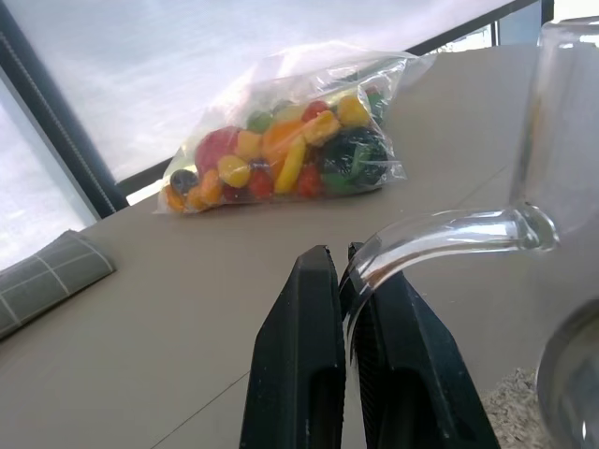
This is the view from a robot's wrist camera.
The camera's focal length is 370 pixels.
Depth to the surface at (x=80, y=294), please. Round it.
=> 13 inches
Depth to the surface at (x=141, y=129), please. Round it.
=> 26 inches
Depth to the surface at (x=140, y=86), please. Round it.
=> 25 inches
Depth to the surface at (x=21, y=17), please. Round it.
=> 21 inches
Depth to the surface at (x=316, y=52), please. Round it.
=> 21 inches
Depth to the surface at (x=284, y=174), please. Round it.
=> 13 inches
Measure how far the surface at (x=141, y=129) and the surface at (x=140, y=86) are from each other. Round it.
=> 3 inches
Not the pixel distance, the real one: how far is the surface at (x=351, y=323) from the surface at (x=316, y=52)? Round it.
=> 21 inches
